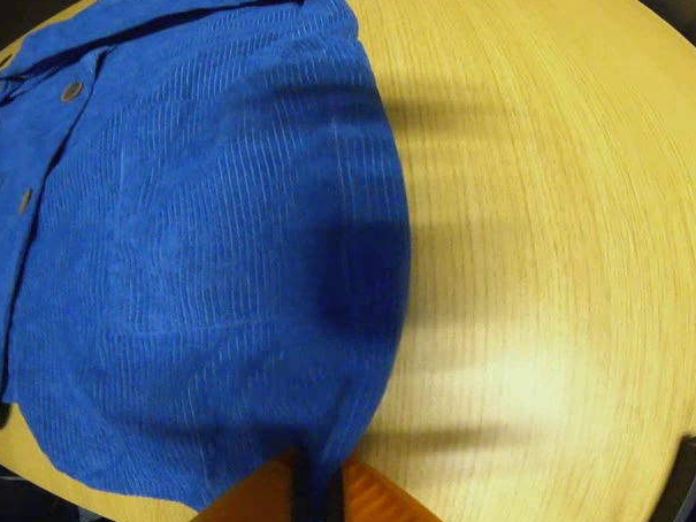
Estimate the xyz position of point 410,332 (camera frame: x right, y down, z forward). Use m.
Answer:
(0.026, 0.033, 0.146)

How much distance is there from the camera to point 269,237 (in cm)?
14.9

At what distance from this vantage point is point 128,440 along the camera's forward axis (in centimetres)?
13.4

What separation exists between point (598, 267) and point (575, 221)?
1.01 inches

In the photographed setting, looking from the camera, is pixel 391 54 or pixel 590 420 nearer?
pixel 590 420

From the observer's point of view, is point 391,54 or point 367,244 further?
point 391,54

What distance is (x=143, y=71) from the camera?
0.629 feet

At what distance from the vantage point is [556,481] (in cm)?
12.1

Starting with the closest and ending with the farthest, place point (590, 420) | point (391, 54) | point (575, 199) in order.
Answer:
1. point (590, 420)
2. point (575, 199)
3. point (391, 54)

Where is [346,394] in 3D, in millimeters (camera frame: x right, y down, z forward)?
(0, 57, 130)

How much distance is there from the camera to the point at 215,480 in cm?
12.6

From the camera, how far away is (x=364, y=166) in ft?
0.497

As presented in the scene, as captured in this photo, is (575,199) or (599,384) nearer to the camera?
(599,384)

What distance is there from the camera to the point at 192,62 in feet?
0.583

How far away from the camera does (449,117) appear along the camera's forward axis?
168 millimetres

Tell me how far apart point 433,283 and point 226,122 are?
0.131 m

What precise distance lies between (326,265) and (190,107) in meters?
0.128

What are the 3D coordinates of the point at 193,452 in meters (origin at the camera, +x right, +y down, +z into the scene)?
(-0.067, 0.094, 0.130)

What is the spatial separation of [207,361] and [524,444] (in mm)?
144

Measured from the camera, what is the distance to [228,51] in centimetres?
17.8

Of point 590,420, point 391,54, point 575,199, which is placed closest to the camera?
point 590,420

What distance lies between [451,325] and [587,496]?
0.411 feet

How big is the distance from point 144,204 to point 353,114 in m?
0.113
